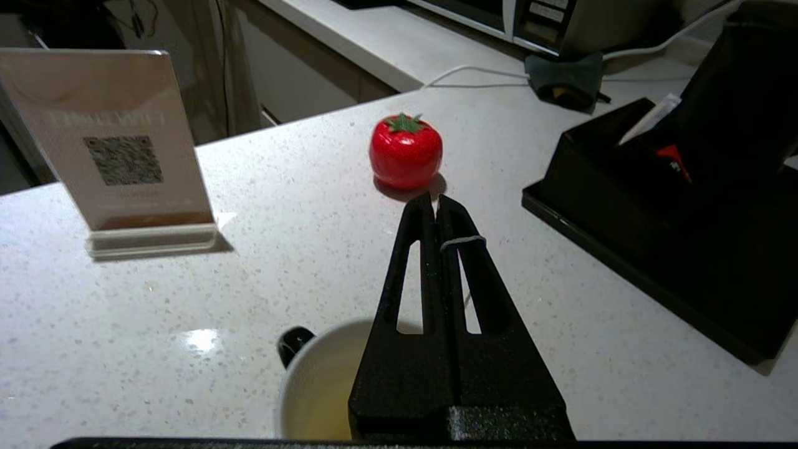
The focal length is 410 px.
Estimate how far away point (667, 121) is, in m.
0.429
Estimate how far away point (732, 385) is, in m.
0.304
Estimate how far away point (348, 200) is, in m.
0.415
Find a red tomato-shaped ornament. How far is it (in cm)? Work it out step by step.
Position in the image: (406, 151)
Edge pixels: (401, 188), (410, 116)
Size in the image = √((410 − 401)² + (188 − 116)²) = 73 px
Physical size ≈ 7.3 cm
Distance from the camera = focal length × physical size / size in the image = 410 × 7.3 / 73 = 41.0 cm
